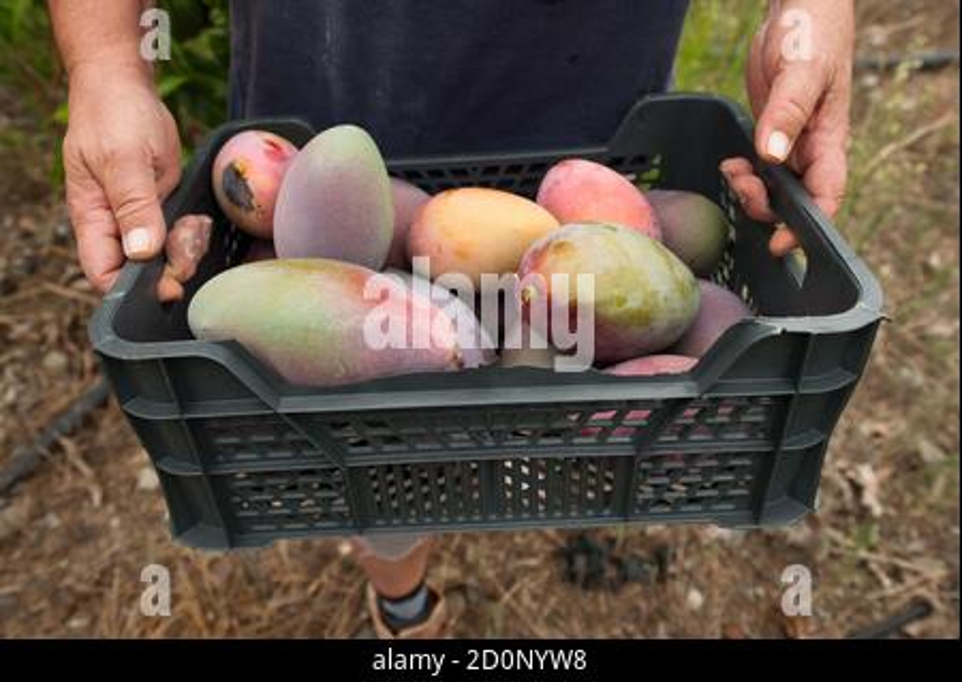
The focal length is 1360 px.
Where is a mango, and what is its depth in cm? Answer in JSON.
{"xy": [323, 321], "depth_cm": 83.2}
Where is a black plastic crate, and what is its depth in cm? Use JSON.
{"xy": [507, 415], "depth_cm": 81.6}
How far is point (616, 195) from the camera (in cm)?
97.0
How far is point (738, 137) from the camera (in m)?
1.021
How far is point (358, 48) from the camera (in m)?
1.050
